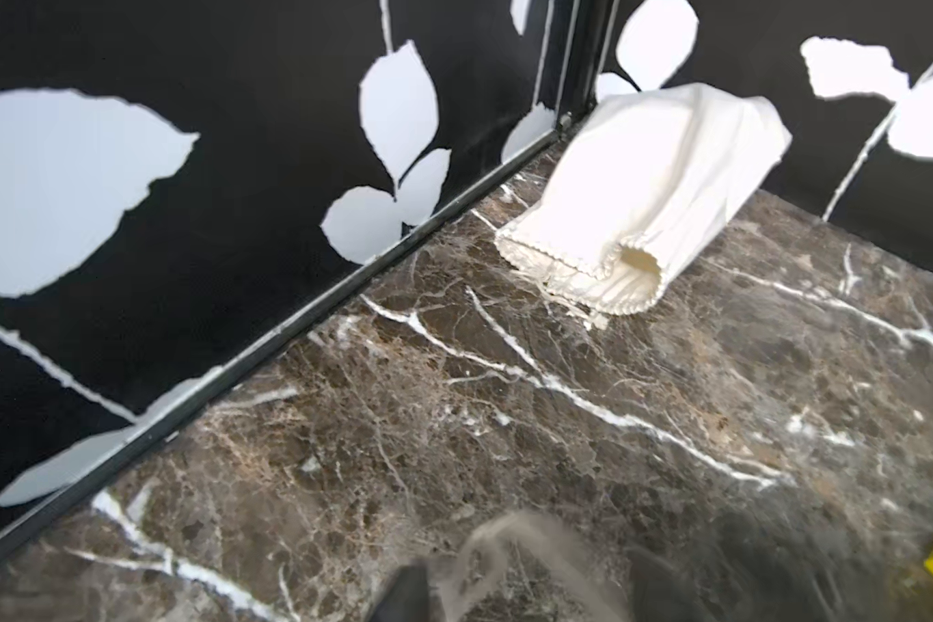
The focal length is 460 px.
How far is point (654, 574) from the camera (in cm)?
23.3
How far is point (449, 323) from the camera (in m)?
0.309
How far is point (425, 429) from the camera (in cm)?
26.1
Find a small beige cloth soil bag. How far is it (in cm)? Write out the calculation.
Location: (670, 156)
Opposite edges: (557, 295), (722, 92)
Size in pixels = √((722 - 557)² + (295 - 92)²) = 262 px
Actual size ≈ 19.5 cm
Depth = focal length × actual size / size in pixels = 460 × 19.5 / 262 = 34.2 cm
